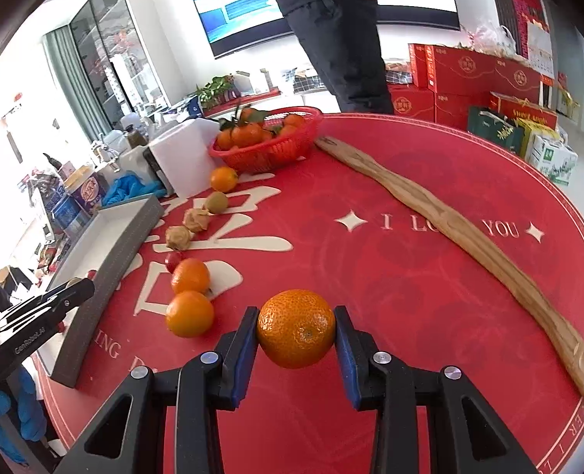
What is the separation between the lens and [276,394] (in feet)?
0.400

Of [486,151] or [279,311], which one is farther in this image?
[486,151]

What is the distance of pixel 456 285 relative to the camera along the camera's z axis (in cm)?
13.7

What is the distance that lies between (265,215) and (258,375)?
0.159m

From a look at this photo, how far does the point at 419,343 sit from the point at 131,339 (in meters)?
0.241

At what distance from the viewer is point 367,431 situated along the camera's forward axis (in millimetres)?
93

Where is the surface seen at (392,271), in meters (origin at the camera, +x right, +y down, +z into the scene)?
(0.073, 0.024, 0.162)

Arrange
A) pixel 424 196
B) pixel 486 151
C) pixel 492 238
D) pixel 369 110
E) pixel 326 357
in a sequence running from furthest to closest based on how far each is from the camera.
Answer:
pixel 369 110, pixel 486 151, pixel 424 196, pixel 492 238, pixel 326 357

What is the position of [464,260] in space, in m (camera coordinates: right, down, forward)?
(0.133, 0.016, 0.149)

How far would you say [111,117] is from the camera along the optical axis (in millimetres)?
1754

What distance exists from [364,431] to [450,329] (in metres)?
0.082

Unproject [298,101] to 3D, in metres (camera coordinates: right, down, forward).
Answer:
(0.039, -0.924, 1.438)

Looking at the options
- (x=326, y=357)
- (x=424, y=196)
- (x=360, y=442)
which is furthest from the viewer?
(x=424, y=196)

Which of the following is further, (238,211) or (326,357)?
(238,211)

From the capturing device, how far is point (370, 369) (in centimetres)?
6.9

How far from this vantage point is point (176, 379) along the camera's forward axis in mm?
65

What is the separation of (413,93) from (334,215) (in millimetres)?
1269

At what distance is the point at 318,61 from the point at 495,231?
0.698 metres

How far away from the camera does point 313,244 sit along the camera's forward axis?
7.92 inches

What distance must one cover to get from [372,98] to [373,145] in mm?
448

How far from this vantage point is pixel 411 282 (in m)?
0.151

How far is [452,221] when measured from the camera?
6.58 inches

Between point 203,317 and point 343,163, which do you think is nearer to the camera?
point 203,317
